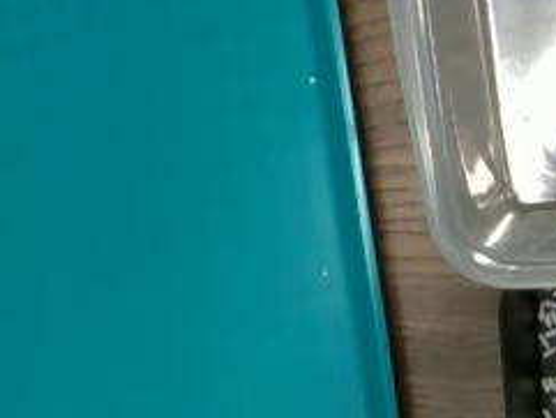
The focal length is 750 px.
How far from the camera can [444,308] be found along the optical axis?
0.981ft

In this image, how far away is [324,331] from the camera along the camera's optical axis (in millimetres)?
317

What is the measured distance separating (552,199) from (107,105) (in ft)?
0.643

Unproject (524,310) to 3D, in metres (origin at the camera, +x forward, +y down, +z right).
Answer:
(0.288, 0.038, 0.092)

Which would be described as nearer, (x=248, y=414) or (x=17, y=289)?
(x=248, y=414)

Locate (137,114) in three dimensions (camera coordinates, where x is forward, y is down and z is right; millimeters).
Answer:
(342, -43, -65)

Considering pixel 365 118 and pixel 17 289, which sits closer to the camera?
pixel 365 118

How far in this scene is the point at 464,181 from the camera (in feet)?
0.929

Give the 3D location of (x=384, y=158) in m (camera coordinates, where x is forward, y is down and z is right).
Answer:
(0.304, -0.020, 0.041)

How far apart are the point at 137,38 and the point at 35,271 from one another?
0.126 metres

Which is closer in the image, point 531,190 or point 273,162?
point 531,190

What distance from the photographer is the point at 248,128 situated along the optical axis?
1.059ft

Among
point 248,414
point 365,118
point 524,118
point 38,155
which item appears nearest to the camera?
point 524,118

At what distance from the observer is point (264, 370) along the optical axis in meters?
0.328

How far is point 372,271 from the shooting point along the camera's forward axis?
0.301 meters

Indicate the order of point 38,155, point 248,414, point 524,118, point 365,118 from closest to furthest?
point 524,118
point 365,118
point 248,414
point 38,155

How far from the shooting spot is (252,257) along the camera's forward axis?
0.326m

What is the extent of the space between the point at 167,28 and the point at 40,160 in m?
0.093

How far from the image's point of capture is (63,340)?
1.197ft

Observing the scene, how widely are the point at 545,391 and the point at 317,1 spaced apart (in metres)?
0.175

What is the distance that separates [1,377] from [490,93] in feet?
0.907

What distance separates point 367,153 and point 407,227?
3.3 centimetres

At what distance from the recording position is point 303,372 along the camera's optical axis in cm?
32.1
